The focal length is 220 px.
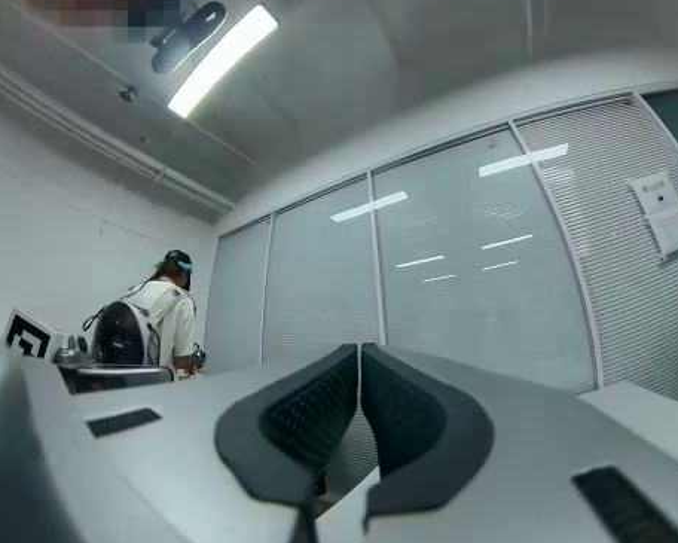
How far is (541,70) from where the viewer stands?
0.897 meters

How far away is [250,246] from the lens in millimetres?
2295

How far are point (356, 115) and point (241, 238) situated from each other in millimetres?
1818

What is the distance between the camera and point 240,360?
198.0cm

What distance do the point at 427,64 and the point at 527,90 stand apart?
1.043m

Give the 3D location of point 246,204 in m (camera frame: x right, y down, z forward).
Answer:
(-1.150, -0.791, 2.578)

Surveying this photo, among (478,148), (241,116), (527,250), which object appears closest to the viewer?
(527,250)

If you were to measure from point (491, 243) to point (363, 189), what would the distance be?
0.991m

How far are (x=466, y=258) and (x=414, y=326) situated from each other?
0.478 meters

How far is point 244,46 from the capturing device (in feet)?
3.374

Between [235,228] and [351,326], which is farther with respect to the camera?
[235,228]

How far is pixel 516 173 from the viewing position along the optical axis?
1.004 m

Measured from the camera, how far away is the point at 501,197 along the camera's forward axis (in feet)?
3.425

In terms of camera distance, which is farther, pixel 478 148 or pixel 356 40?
pixel 356 40

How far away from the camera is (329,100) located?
2111mm

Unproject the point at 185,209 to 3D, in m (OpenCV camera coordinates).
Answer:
(-2.017, -0.745, 2.563)

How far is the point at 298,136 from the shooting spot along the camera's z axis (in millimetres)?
2338
